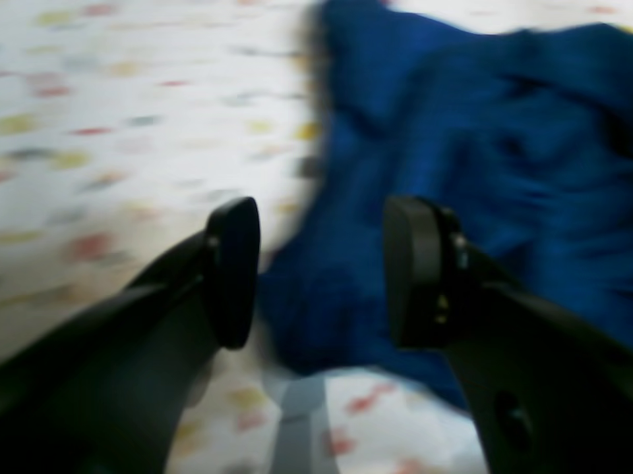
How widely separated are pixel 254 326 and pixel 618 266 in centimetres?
19.9

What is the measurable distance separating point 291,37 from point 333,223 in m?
0.124

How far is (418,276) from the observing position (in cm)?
8.3

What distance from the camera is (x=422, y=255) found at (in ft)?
0.273

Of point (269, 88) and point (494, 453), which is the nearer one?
point (494, 453)

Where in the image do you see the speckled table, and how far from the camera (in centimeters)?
(64, 131), 19.5 centimeters

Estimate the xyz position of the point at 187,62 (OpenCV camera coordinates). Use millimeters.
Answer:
(-75, -103, 213)

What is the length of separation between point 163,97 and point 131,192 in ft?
0.194

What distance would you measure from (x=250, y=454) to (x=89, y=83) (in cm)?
21.2

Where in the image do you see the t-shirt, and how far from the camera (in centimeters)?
(527,164), 20.7 centimeters

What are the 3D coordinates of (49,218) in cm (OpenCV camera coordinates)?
(-13.3, -0.9, 18.1)

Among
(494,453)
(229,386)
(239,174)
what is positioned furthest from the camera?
(239,174)

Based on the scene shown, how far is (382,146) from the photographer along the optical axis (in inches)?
8.04

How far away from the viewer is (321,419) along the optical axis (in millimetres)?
164

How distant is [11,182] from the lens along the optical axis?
184 mm

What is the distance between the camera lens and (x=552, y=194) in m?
0.204

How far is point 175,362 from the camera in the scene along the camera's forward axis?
7.6cm

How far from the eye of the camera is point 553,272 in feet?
0.602

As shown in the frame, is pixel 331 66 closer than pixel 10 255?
No
